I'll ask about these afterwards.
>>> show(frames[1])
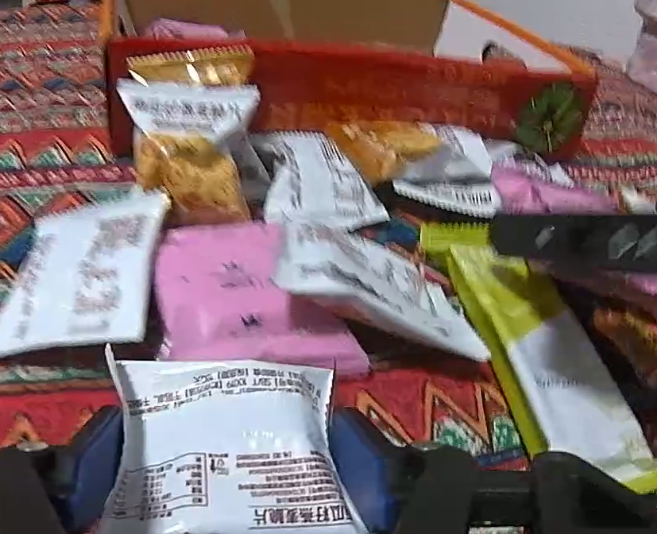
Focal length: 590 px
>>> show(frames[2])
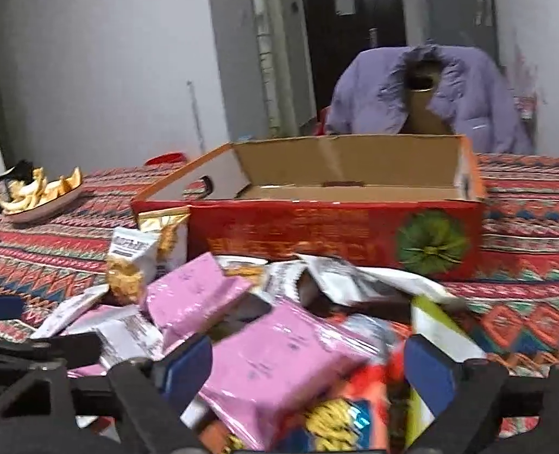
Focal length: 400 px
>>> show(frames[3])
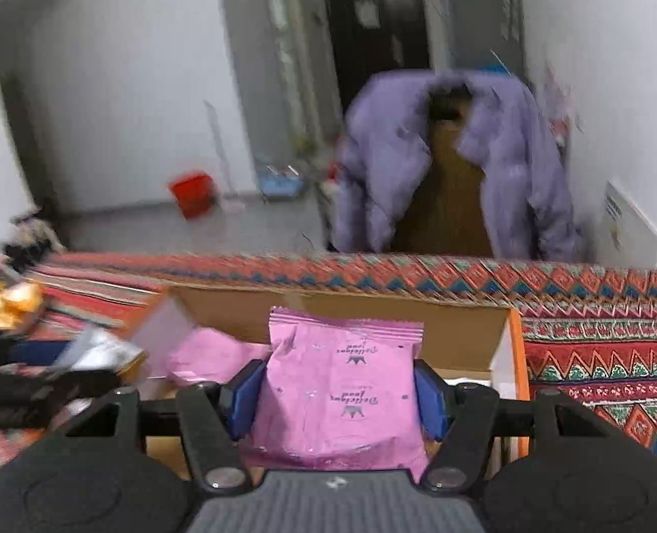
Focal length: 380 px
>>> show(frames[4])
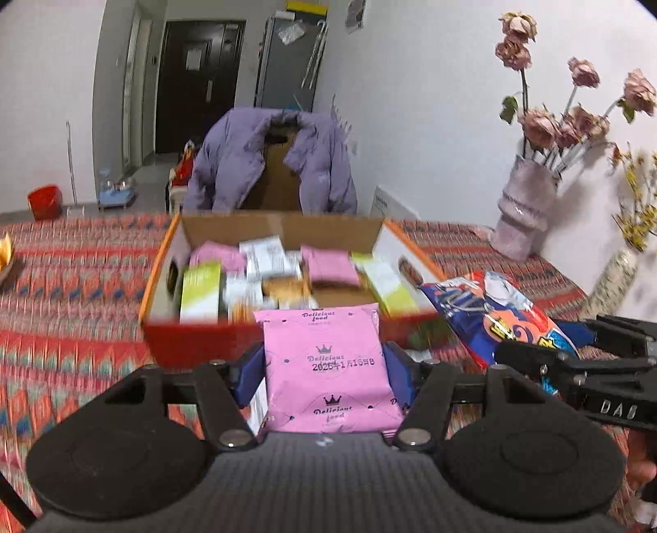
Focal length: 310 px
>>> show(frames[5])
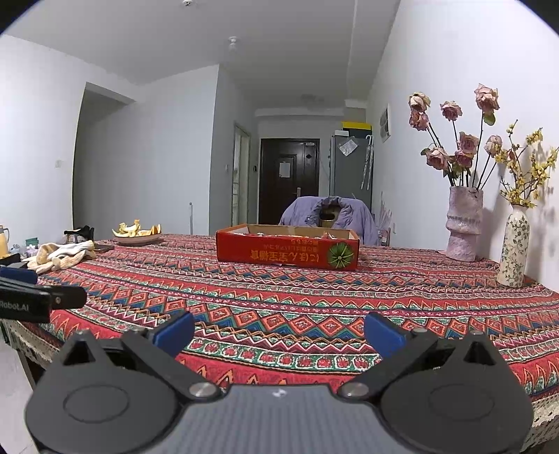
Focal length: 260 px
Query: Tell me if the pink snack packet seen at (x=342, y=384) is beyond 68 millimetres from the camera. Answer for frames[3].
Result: Yes.
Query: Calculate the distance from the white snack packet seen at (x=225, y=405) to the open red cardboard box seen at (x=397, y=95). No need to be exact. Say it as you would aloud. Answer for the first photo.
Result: Two hundred forty-three millimetres.
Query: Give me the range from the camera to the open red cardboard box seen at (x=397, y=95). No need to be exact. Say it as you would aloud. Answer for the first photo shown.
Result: Three hundred thirty-seven millimetres.
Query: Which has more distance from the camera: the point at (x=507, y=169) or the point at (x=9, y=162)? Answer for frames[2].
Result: The point at (x=9, y=162).
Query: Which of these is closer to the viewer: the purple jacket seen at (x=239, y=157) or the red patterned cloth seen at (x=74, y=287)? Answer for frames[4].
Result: The red patterned cloth.
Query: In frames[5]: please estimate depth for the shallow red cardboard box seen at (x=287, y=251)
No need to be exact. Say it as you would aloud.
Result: Five hundred seventy-two millimetres.
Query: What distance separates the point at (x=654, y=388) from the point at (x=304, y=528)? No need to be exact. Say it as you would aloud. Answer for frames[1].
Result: One hundred eighty-five millimetres.
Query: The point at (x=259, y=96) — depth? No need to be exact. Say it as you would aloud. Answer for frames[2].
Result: Three thousand four hundred seventy-eight millimetres.
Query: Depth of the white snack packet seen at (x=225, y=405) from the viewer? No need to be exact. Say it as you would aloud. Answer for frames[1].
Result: One hundred forty-seven millimetres.
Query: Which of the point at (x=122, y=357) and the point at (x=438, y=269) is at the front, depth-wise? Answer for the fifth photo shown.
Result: The point at (x=122, y=357).
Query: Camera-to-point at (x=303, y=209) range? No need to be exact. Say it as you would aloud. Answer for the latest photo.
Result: One thousand five hundred sixty-four millimetres.
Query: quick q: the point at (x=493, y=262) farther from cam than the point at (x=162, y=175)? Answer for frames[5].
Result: No.
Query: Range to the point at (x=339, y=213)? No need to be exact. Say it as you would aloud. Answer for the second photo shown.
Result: Three hundred eleven millimetres.
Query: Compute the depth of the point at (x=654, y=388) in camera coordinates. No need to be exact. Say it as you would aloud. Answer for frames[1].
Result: Two hundred thirty-three millimetres.
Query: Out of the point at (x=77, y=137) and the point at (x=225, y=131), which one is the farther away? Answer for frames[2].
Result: The point at (x=77, y=137).
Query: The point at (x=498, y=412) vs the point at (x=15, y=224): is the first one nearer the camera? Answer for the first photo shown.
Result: Yes.
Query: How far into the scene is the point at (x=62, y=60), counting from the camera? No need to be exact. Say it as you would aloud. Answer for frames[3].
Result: Two thousand five hundred three millimetres.
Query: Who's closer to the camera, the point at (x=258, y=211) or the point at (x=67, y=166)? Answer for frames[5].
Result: The point at (x=67, y=166).
